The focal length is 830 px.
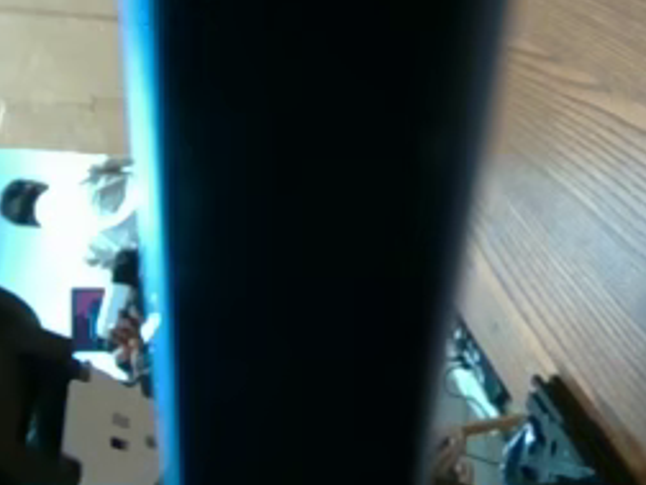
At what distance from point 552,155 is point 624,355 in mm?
160

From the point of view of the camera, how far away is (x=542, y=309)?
0.63 meters

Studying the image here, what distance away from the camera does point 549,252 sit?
61.9 centimetres

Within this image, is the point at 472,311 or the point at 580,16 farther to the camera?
the point at 472,311

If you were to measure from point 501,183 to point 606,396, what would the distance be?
0.701ft

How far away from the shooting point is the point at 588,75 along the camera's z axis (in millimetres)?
564

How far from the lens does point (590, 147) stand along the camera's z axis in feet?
1.84

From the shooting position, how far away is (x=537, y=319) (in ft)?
2.09

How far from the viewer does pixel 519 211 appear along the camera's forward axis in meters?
0.67

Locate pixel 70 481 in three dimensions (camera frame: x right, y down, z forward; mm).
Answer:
(-105, 98, 351)

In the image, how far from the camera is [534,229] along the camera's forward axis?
64.2 cm

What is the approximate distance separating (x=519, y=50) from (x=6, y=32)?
20.85 inches

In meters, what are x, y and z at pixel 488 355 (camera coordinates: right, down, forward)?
(0.141, 0.094, 0.729)

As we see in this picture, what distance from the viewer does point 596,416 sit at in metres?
0.56

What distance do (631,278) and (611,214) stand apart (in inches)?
1.78

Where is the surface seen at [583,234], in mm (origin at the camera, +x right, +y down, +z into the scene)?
(176, -7, 573)

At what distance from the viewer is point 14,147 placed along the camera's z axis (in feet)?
2.97

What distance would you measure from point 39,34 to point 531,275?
56.0cm

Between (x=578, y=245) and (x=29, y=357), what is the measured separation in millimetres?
371
